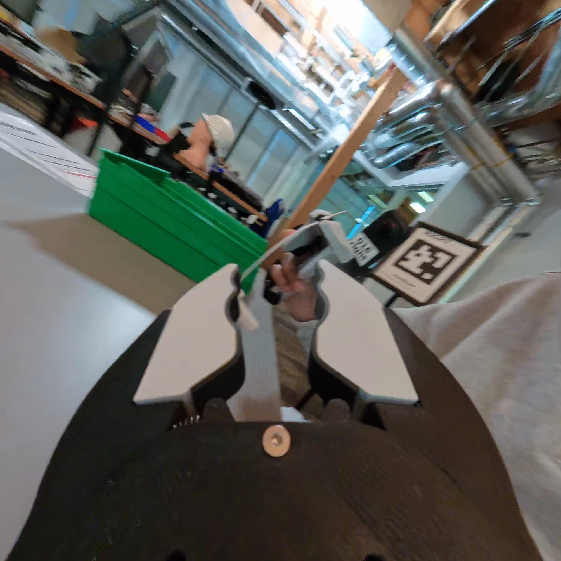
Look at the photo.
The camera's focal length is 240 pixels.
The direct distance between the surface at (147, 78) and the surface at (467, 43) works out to three thousand one hundred ninety-one millimetres.
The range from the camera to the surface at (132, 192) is three hundred fifty-four millimetres.
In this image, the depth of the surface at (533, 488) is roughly one hundred ninety-three millimetres.
